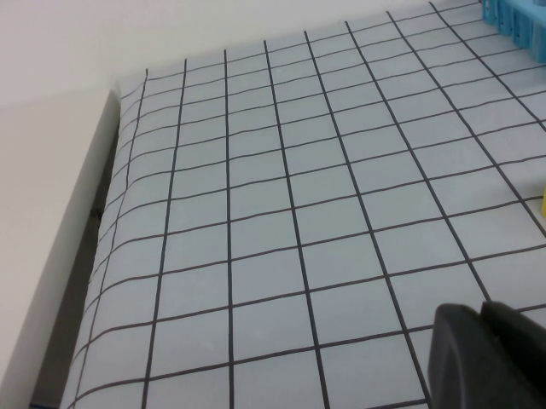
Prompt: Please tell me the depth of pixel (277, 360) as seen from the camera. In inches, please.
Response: 10.9 inches

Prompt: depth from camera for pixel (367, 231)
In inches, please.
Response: 13.3 inches

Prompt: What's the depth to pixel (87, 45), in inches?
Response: 23.5 inches

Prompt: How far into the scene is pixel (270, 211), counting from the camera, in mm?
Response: 372 millimeters

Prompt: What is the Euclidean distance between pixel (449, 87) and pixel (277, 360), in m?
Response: 0.297 meters

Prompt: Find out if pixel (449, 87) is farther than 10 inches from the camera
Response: Yes

